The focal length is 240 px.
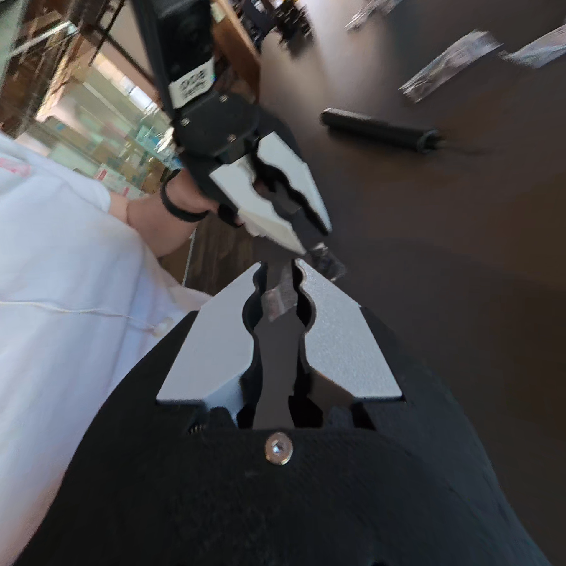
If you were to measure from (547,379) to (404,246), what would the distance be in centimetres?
9.4

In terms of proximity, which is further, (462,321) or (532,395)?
(462,321)

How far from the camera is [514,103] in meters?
0.156

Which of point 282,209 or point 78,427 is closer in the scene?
point 78,427

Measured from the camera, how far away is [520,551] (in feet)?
0.133

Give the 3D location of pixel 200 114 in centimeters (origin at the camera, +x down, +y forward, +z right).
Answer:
(-14.5, 20.4, -7.1)

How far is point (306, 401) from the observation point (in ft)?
0.511

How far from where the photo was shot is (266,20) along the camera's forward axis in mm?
2340

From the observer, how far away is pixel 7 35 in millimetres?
2805

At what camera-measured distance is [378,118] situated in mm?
235

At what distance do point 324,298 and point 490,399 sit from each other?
0.288 feet

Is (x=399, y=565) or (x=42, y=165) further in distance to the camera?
(x=42, y=165)

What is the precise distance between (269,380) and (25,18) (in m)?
5.724

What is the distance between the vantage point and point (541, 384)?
0.098m

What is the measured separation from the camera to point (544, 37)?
15.1 cm

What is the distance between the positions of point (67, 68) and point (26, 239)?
16.286 ft

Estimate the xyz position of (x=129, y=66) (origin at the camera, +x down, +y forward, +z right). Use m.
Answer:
(-4.347, 4.767, -3.080)

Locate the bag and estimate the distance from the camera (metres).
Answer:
[280, 294], 0.214 metres
